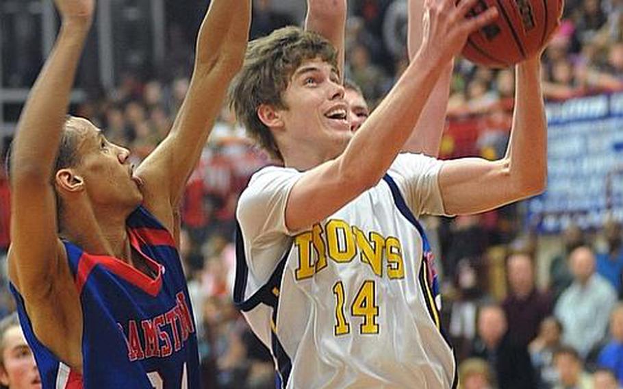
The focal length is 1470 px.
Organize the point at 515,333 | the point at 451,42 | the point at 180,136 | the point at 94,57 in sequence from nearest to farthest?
1. the point at 451,42
2. the point at 180,136
3. the point at 515,333
4. the point at 94,57

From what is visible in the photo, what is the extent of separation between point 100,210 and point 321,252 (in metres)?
0.71

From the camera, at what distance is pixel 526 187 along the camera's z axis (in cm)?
466

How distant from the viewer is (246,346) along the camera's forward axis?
39.8ft

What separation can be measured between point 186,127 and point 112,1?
54.1 ft

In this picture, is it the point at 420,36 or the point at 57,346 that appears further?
the point at 420,36

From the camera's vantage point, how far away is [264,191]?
4.62m

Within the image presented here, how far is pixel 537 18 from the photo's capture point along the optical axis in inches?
162

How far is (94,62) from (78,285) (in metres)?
16.6

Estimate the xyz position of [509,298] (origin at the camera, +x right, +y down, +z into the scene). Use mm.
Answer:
(1425, 753, 10609)

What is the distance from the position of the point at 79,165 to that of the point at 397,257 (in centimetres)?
104

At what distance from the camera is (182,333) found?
4.47 metres

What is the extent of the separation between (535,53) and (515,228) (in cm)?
760

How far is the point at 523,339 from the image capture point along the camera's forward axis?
10219mm

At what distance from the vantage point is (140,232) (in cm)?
455

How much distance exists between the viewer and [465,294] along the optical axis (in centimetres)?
1132

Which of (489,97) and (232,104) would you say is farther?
(489,97)

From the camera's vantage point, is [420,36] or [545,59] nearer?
[420,36]

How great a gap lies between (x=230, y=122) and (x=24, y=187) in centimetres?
1073

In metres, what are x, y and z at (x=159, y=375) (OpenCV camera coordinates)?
(-0.45, 0.54, 4.36)

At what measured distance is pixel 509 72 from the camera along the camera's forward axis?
1208cm

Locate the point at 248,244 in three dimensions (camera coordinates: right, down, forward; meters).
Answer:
(-0.20, 0.16, 4.75)

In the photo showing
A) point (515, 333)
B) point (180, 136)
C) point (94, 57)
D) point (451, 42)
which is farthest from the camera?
point (94, 57)
